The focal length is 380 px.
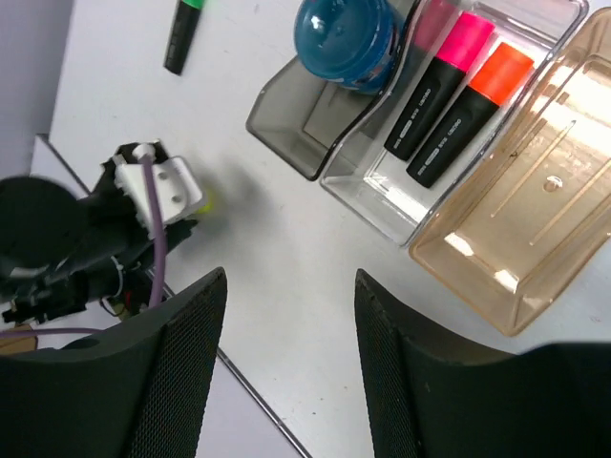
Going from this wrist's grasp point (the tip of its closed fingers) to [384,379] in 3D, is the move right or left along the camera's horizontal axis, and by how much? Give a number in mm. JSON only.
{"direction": "right", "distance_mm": 26}

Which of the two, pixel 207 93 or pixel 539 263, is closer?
pixel 539 263

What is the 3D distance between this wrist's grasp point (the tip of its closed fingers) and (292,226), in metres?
0.224

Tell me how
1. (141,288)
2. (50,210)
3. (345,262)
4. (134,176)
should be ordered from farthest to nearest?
(141,288)
(345,262)
(134,176)
(50,210)

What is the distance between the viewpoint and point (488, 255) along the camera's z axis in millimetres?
277

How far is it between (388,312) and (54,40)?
694 mm

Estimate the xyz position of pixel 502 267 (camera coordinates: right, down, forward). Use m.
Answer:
(0.145, 0.024, 0.273)

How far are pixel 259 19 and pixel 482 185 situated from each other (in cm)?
25.9

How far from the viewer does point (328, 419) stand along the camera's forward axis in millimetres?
382

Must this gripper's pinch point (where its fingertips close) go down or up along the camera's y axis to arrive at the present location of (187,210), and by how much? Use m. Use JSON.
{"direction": "up", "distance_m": 0.035}

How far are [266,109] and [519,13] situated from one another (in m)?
0.188

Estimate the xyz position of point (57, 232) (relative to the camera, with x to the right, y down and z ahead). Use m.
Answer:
(-0.153, -0.001, 0.229)

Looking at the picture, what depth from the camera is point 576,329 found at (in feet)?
0.832

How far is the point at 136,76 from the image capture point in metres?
0.471

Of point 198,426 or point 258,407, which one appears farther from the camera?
point 258,407

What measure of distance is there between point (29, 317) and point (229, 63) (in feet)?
1.166

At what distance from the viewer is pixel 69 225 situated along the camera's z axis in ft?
0.769

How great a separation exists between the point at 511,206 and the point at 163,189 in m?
0.251

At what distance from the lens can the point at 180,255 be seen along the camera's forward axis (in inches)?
18.67

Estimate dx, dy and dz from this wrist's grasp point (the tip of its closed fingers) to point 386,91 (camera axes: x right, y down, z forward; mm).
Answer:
(62, -116, 109)

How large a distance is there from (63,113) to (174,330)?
2.122ft

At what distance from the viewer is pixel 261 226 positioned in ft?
1.293

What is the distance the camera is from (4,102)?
0.574 meters

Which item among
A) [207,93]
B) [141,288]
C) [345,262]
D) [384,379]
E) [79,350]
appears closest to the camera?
[79,350]

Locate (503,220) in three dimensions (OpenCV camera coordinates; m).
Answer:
(0.143, -0.010, 0.268)

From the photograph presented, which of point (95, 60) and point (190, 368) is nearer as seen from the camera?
point (190, 368)

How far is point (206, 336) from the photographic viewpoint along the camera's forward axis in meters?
0.119
